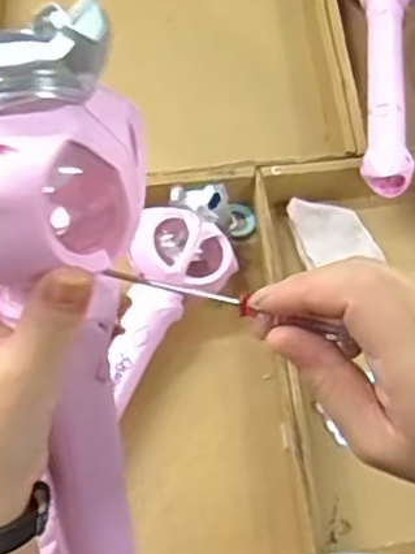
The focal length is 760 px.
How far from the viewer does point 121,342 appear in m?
0.678

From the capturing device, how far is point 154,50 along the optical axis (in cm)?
87.8

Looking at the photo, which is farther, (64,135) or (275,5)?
(275,5)

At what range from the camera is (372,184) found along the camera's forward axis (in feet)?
2.406

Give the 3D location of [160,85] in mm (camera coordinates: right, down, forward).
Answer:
(-53, -221, 873)

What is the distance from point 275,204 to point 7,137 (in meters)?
0.549

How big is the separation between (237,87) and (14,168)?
25.27 inches

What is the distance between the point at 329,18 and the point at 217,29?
138 mm

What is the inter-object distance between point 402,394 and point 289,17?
2.355 feet

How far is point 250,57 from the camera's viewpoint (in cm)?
87.4

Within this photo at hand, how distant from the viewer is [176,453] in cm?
70.7

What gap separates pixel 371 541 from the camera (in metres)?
0.664

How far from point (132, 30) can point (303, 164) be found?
28.0 cm

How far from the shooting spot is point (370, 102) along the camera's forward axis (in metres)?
0.763

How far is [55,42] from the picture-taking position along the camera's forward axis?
25.9 centimetres

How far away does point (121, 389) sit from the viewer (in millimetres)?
670

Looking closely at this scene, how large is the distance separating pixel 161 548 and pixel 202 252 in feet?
0.849

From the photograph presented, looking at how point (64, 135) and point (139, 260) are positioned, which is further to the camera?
point (139, 260)

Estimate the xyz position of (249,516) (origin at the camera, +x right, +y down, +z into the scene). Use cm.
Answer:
(3.8, 21.0, 67.4)

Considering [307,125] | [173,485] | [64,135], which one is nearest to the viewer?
[64,135]

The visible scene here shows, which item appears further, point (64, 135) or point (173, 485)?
point (173, 485)

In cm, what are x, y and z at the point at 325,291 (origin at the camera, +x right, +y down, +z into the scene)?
(4.1, 0.5, 26.1)

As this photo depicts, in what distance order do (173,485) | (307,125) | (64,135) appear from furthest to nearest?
(307,125) > (173,485) > (64,135)
